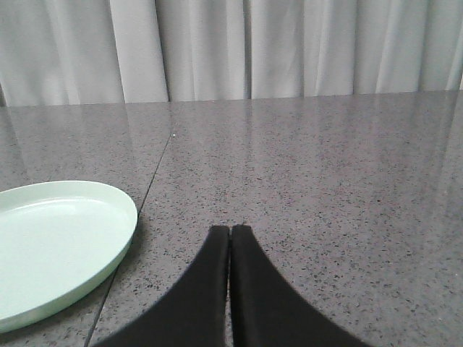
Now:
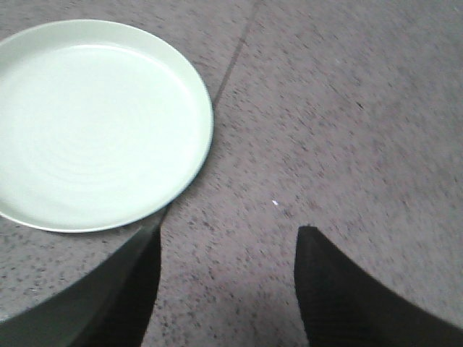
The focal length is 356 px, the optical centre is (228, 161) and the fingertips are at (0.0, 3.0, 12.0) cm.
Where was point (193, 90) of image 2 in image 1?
[123, 207]
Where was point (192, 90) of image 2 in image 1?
[122, 208]
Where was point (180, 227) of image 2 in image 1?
[125, 296]
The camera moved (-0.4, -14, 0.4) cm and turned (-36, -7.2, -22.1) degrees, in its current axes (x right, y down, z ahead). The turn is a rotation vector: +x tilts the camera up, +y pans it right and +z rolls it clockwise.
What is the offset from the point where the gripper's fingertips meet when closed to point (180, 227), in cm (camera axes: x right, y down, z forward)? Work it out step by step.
Match in image 1: (125, 296)
Lens distortion: small
With the camera's turn undone = (125, 296) rotated by (36, 7.2, 22.1) degrees = (174, 30)
Shift in y = 30 − 227 = -197 px
Pixels from centre = 30 − 161 = -131 px
Depth = (focal length × move down − pixels from centre × move ahead) ÷ shift = (356 × (-14) − (-131) × 0.4) ÷ (-197) = (-4984 − (-52.4)) ÷ (-197) = -4931.6 ÷ (-197) = 25.0 cm
Right of the camera = (x − centre x) × depth ÷ focal length = (180 − 228) × 25.0 ÷ 356 = -3.4 cm
Down from the camera = (y − centre y) × depth ÷ focal length = (227 − 161) × 25.0 ÷ 356 = 4.6 cm
Offset = (right, down, depth) − fingertips = (-3.4, 4.6, 25.0) − (0.0, 3.0, 12.0) = (-3.4, 1.6, 13.0) cm
Between the fingers? no
